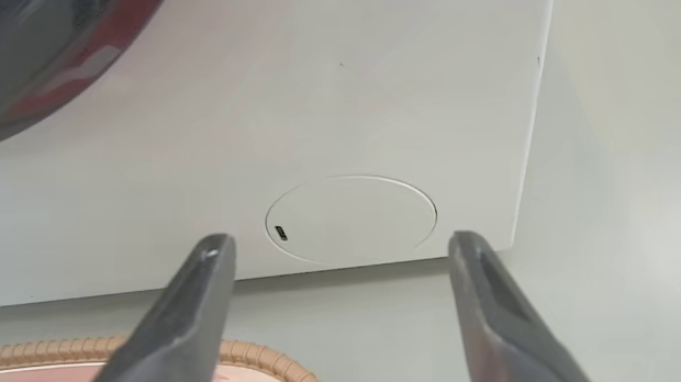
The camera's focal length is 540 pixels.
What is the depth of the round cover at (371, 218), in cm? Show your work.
True span ≈ 12.1 cm
Endpoints: (266, 224), (436, 215)
Apparent span = √((436 − 266)² + (224 − 215)²) = 170 px
Distance = focal length × true span / apparent span = 540 × 12.1 / 170 = 38.4 cm
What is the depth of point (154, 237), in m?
0.386
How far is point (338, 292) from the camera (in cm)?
45.8
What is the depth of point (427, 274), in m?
0.457
